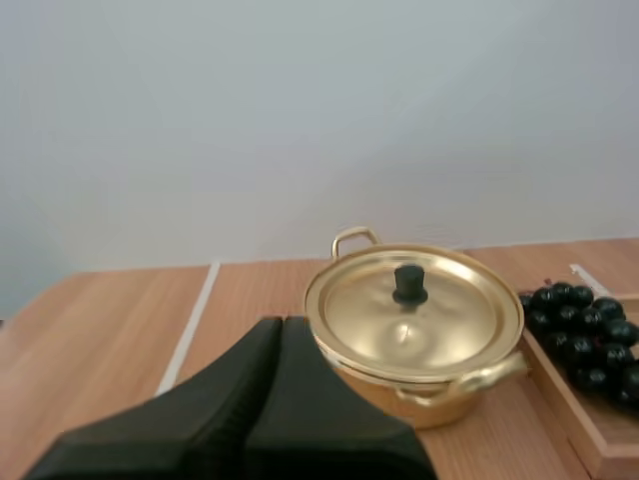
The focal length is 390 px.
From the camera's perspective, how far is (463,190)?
0.486m

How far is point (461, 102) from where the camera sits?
0.434 metres

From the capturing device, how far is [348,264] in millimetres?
364

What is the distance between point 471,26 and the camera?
1.304 feet

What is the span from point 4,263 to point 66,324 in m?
0.182

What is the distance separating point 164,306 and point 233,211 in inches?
5.53

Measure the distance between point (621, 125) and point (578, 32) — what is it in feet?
0.413

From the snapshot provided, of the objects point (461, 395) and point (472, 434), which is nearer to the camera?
point (461, 395)

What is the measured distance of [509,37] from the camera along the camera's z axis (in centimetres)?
40.4

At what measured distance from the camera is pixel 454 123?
0.446 m

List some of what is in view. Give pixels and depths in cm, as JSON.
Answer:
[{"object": "pot", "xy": [415, 321], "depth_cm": 28.7}]

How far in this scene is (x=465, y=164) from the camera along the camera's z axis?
0.469 meters

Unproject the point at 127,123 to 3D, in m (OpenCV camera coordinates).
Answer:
(-0.226, -0.131, 0.438)

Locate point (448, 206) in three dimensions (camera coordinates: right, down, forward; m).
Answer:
(0.156, -0.041, 0.496)

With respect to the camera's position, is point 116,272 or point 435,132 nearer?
point 435,132

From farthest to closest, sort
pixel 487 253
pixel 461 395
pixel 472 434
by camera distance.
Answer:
pixel 487 253, pixel 472 434, pixel 461 395

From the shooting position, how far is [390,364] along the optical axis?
25.7cm

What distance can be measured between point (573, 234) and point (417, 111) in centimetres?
28.0
